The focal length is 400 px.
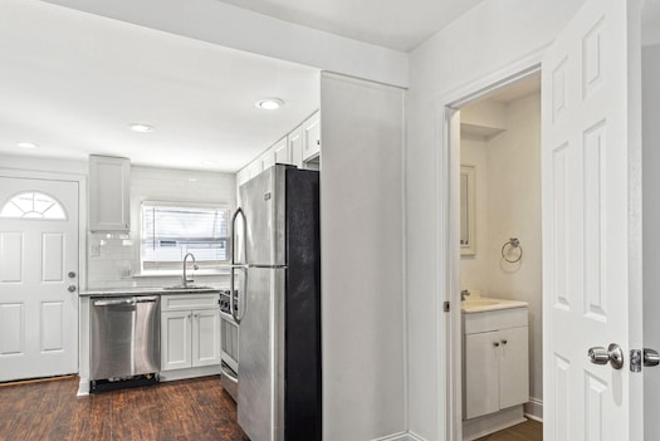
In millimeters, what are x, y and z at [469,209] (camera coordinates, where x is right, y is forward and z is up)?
(1203, 3508, 92)

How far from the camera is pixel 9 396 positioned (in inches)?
138

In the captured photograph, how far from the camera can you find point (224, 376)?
11.8ft

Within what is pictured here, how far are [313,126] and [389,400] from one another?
1.98m

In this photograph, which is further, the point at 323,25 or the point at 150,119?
the point at 150,119

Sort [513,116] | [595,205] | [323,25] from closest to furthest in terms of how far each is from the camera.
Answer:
[595,205] → [323,25] → [513,116]

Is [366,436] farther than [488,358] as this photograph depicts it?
No

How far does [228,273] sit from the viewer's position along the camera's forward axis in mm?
5051

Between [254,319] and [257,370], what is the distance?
1.01ft

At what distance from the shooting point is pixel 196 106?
2932 mm

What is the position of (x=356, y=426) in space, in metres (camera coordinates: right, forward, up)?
(0.16, 2.34, -1.24)

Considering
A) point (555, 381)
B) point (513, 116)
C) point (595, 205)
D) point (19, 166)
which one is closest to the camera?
point (595, 205)

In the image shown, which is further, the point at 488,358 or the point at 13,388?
the point at 13,388

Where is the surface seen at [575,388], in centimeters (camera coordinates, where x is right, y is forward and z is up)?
(88, 145, -61)

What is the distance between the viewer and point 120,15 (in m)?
1.86

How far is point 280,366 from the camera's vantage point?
2.22 metres

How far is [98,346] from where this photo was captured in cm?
366

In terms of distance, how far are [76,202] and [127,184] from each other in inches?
24.1

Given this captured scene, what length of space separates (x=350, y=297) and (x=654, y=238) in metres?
1.44

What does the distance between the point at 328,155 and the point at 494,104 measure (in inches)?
71.5

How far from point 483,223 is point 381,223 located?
4.81 feet

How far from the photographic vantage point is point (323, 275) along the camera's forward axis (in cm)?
233

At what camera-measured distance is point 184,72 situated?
2385 mm
